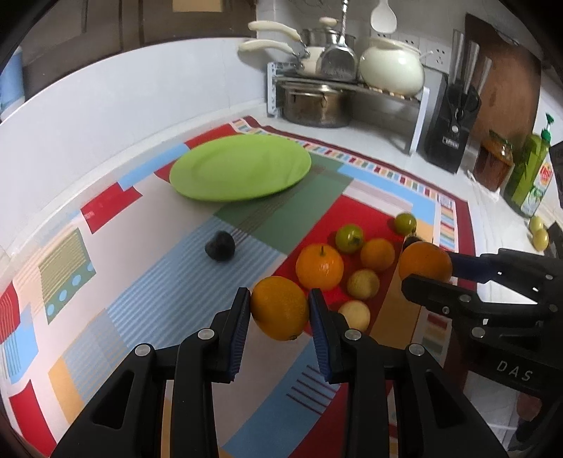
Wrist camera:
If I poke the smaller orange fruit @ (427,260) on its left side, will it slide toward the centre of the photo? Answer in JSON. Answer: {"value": "no"}
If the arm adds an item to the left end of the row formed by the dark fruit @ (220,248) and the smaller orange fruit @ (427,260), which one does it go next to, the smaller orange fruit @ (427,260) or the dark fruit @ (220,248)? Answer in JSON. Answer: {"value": "the dark fruit"}
